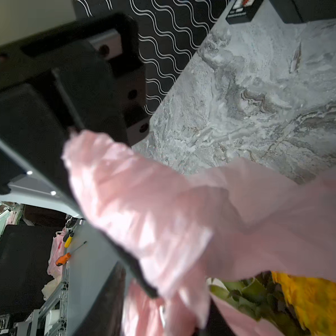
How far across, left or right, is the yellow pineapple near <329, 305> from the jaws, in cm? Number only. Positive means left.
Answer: -14.3
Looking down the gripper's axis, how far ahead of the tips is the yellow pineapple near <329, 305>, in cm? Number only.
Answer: 2.8
